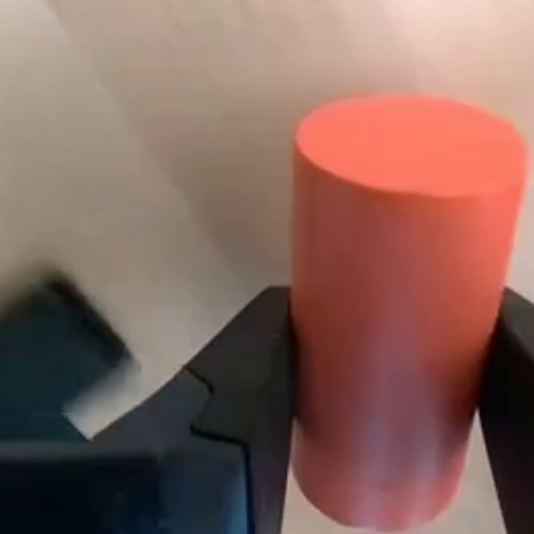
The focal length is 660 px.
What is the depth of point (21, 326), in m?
0.117
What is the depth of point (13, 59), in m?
0.103
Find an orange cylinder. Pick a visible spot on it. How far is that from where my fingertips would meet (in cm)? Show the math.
Where the fingertips would meet: at (388, 307), depth: about 10.9 cm
Orange cylinder: at (407, 160), depth: about 7.7 cm
Ahead = object depth - fingertip depth = 7.7 - 10.9 = -3.2 cm
Right of the fingertips: about -0.1 cm
Down from the fingertips: about -2.3 cm
Straight-line distance = sqrt(ahead^2 + right^2 + down^2) = sqrt((-3.2)^2 + (-0.1)^2 + (-2.3)^2) = 3.9 cm
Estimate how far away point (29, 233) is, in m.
0.113
